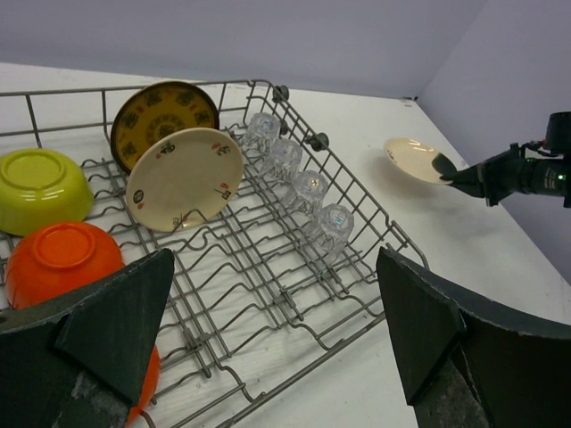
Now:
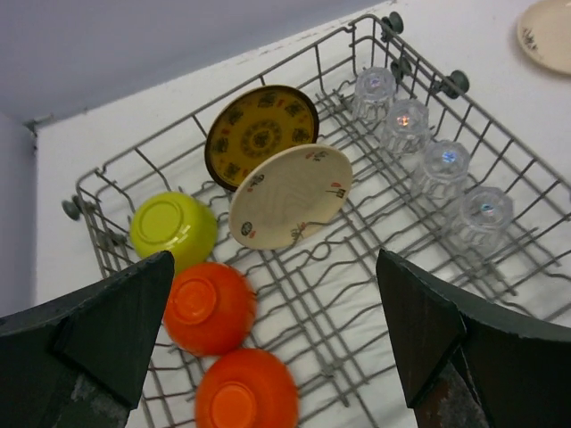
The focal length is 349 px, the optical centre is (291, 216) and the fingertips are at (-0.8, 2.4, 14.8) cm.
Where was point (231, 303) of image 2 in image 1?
[104, 264]
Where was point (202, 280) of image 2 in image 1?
[83, 231]
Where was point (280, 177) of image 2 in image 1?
[185, 157]
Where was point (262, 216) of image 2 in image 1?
[155, 191]
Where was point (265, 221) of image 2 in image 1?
[156, 198]
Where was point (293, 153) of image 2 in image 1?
[206, 135]
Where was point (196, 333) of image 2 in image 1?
[48, 278]
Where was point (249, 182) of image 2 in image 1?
[160, 147]
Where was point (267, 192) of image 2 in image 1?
[168, 167]
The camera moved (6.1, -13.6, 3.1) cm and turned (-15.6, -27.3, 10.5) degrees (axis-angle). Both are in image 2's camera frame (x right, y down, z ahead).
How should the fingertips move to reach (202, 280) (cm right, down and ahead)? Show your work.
In image 1: (83, 231)
Lens distortion: small
Corrected for the turn = (83, 231) rotated by (15.6, 27.3, -10.5) degrees = (265, 157)
Shift in y = 157 − 280 = -123 px
Pixels from centre = 157 − 216 = -59 px
Depth = (focal length × move down − pixels from centre × move ahead) / shift = (349 × (-13.6) − (-59) × 3.1) / (-123) = (-4746.4 − (-182.9)) / (-123) = -4563.5 / (-123) = 37.1 cm
Right of the camera = (x − centre x) × depth / focal length = (202 − 291) × 37.1 / 349 = -9.5 cm
Down from the camera = (y − centre y) × depth / focal length = (280 − 216) × 37.1 / 349 = 6.8 cm
Offset = (right, down, depth) − fingertips = (-9.5, 6.8, 37.1) − (-0.8, 2.4, 14.8) = (-8.7, 4.4, 22.3) cm
Between the fingers? no
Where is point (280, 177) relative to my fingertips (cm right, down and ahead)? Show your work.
In image 1: (185, 157)
Lens distortion: small
Corrected for the turn = (185, 157) rotated by (15.6, 27.3, -10.5) degrees = (335, 61)
Shift in y = 61 − 177 = -116 px
Pixels from centre = 61 − 216 = -155 px
Depth = (focal length × move down − pixels from centre × move ahead) / shift = (349 × (-13.6) − (-155) × 3.1) / (-116) = (-4746.4 − (-480.5)) / (-116) = -4265.9 / (-116) = 36.8 cm
Right of the camera = (x − centre x) × depth / focal length = (280 − 291) × 36.8 / 349 = -1.2 cm
Down from the camera = (y − centre y) × depth / focal length = (177 − 216) × 36.8 / 349 = -4.1 cm
Offset = (right, down, depth) − fingertips = (-1.2, -4.1, 36.8) − (-0.8, 2.4, 14.8) = (-0.4, -6.5, 22.0) cm
Between the fingers? no
